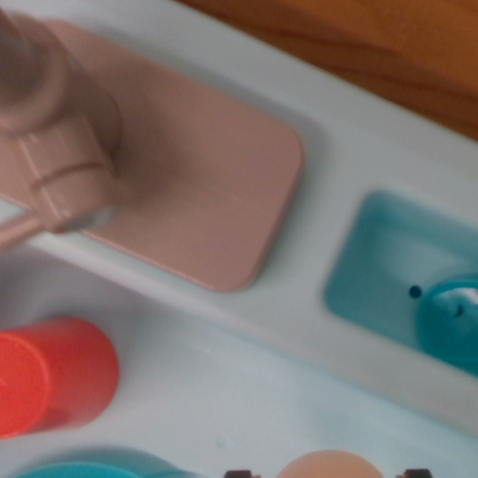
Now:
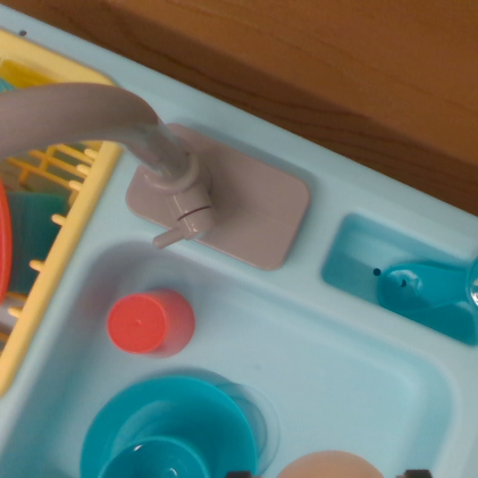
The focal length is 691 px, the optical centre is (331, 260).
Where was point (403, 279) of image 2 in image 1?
[459, 305]
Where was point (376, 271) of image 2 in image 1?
[414, 291]
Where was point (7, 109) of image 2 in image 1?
out of view
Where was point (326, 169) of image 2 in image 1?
[334, 113]
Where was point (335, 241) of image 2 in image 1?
[349, 239]
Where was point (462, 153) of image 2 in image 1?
out of view
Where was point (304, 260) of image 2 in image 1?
[295, 273]
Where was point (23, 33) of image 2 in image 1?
out of view
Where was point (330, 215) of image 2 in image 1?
[342, 193]
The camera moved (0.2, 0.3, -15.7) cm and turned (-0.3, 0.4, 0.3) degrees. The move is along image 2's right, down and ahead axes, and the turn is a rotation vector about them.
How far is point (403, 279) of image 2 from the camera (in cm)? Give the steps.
In image 1: (459, 305)
Lens distortion: small
With the camera's turn undone = (459, 305) rotated by (0.3, -0.4, -0.3) degrees = (454, 301)
Disparity in x = 454 - 403 = 51 px
Pixels from centre = 454 - 331 = 123 px
Depth = (focal length * move right - pixels from centre * move ahead) / disparity = (691 * 0.2 - 123 * (-15.7)) / 51 = (138.2 - (-1931.1)) / 51 = 2069.3 / 51 = 40.6 cm
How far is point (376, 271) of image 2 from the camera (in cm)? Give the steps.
In image 1: (414, 291)
Lens distortion: small
With the camera's turn undone = (414, 291) rotated by (0.3, -0.4, -0.3) degrees = (409, 287)
Disparity in x = 409 - 376 = 33 px
Pixels from centre = 409 - 331 = 78 px
Depth = (focal length * move right - pixels from centre * move ahead) / disparity = (691 * 0.2 - 78 * (-15.7)) / 33 = (138.2 - (-1224.6)) / 33 = 1362.8 / 33 = 41.3 cm
